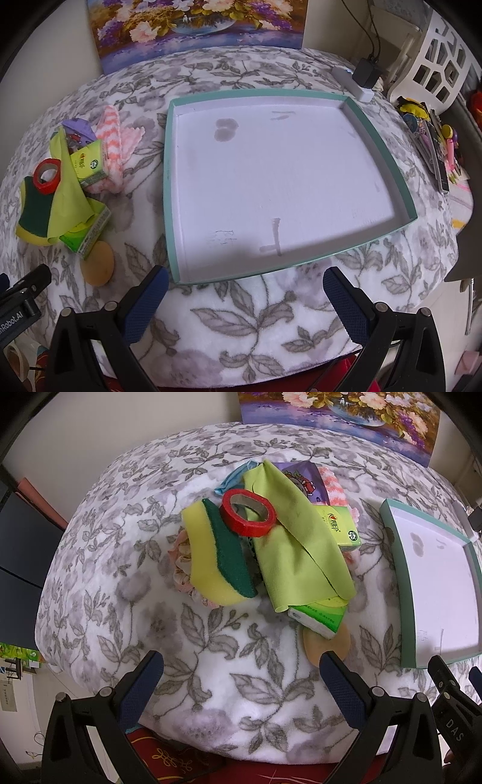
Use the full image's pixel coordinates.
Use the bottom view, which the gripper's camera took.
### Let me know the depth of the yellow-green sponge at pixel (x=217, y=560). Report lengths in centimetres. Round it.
13 centimetres

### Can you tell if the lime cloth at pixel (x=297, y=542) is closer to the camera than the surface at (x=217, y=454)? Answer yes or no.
yes

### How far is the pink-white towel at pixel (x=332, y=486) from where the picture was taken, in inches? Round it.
7 inches

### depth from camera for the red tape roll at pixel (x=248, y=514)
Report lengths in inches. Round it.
7 inches

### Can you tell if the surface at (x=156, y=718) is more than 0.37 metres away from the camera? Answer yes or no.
no

